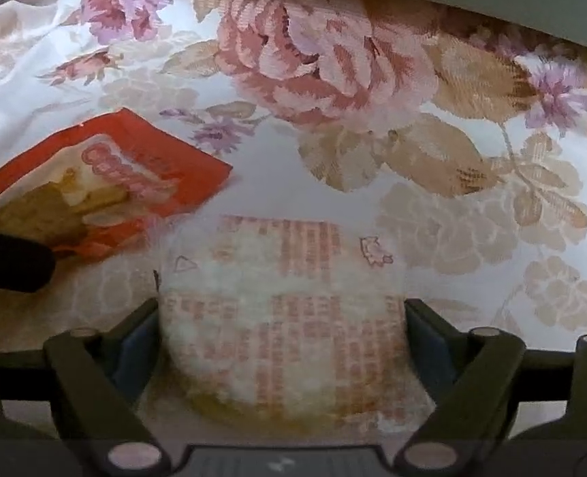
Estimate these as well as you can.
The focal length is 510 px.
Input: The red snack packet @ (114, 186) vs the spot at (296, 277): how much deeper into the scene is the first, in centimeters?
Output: About 7.0 cm
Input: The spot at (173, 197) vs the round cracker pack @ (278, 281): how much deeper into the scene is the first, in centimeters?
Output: About 7.2 cm
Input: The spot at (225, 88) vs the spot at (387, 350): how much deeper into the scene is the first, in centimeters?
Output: About 15.7 cm
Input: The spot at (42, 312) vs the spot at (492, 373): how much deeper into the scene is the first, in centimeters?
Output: About 8.1 cm
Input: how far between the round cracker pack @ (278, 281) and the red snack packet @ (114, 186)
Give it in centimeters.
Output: About 10.7 cm
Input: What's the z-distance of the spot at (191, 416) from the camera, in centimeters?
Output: About 12.1 cm
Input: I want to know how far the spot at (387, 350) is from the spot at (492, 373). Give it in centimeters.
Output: About 4.6 cm
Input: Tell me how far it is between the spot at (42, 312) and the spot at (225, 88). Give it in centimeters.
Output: About 17.4 cm
